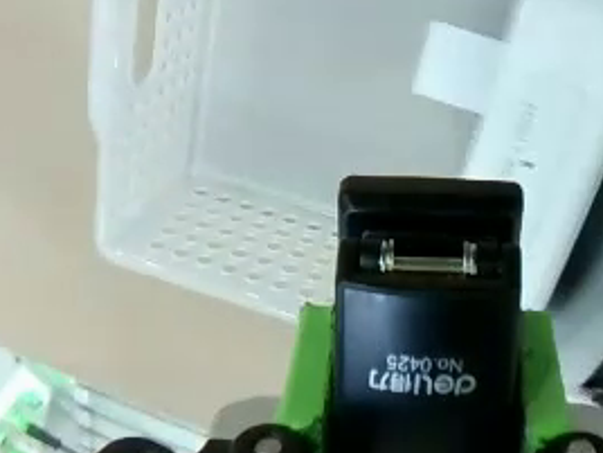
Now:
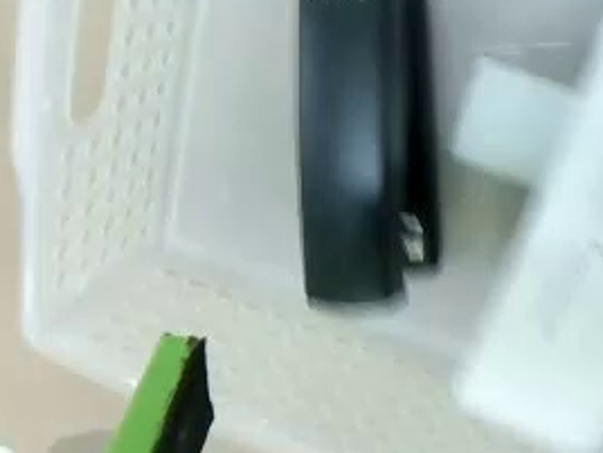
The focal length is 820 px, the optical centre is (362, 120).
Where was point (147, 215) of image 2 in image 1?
[181, 150]
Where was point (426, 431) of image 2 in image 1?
hidden
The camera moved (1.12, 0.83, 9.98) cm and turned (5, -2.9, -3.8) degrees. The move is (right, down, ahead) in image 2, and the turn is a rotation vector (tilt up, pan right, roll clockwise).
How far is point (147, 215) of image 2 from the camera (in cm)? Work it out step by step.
Match in image 1: (181, 150)
Lens distortion: small
Without the rotation = (181, 150) rotated by (-5, 2.9, 3.8) degrees = (219, 211)
Shift in x = 219 - 147 = 72 px
Pixels from centre = 219 - 362 = -143 px
Depth = (focal length * move right - pixels from centre * move ahead) / shift = (820 * 1.12 - (-143) * 9.98) / 72 = (918.4 - (-1427.14)) / 72 = 2345.54 / 72 = 32.6 cm
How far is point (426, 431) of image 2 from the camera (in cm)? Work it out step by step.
Match in image 1: hidden, so can't triangulate
Estimated depth: about 25.6 cm
